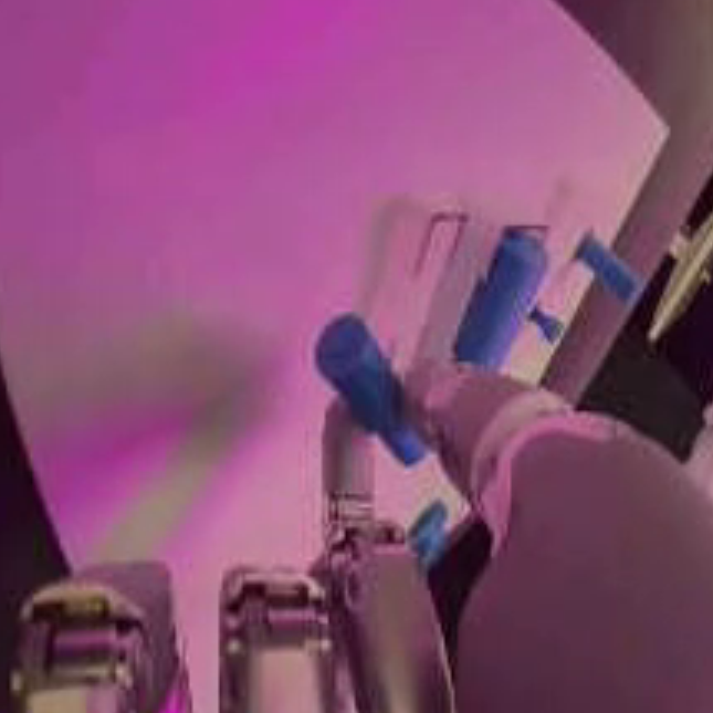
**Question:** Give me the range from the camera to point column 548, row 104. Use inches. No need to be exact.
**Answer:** 6in.

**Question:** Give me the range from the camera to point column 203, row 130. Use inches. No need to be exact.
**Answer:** 4in.

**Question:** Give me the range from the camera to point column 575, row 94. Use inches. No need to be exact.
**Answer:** 7in.

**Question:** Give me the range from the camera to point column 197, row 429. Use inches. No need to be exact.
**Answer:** 5in.

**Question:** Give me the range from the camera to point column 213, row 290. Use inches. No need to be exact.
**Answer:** 4in.

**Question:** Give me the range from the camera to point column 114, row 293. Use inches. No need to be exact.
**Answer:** 4in.

